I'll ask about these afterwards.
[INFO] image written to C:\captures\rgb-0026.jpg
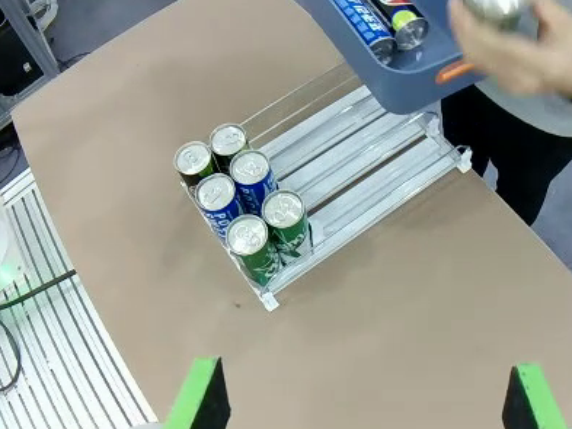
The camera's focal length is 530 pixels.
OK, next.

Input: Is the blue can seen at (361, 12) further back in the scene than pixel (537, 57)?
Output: yes
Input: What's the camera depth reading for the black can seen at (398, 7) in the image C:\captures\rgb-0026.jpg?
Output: 61.1 cm
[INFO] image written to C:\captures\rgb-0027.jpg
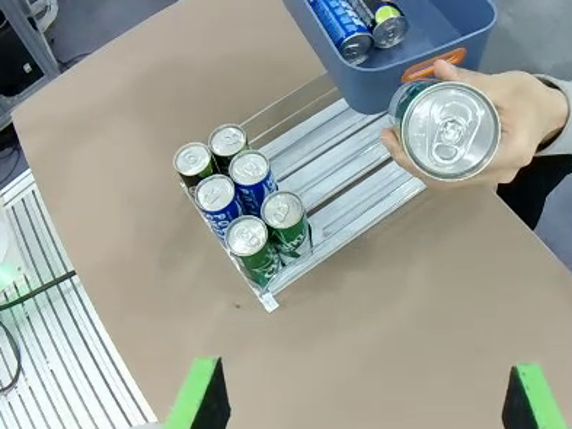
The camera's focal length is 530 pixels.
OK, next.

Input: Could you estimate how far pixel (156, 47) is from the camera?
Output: 98.1 cm
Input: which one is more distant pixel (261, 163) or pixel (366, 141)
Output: pixel (366, 141)
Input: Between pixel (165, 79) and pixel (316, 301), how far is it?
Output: 50.7 cm
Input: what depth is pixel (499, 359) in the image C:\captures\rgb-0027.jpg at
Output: 64.7 cm
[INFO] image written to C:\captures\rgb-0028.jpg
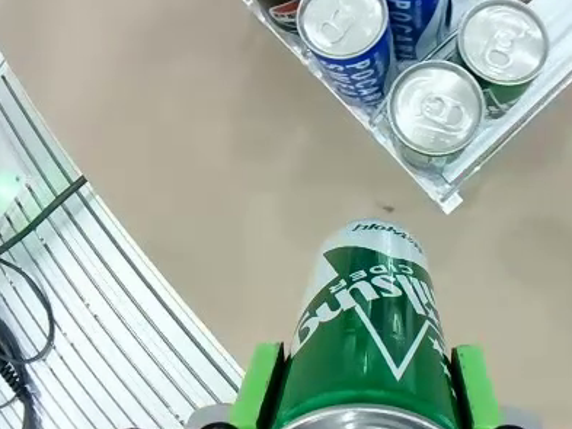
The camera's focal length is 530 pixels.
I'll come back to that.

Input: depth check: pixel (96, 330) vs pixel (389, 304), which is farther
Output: pixel (96, 330)
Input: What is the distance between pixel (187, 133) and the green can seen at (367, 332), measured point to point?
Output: 36.5 cm
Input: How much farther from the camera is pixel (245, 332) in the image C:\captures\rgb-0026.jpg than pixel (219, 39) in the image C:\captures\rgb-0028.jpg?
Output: 26.5 cm
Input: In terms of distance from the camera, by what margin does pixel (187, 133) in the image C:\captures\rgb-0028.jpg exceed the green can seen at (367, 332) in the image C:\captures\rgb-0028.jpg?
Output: 33.4 cm
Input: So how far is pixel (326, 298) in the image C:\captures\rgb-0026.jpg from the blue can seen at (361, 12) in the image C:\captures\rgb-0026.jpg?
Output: 38.7 cm
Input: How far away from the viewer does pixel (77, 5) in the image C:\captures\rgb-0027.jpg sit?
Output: 241.9 cm
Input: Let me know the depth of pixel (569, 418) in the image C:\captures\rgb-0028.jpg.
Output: 37.1 cm
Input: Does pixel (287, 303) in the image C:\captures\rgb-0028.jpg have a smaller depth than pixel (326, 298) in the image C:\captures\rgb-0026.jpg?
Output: yes
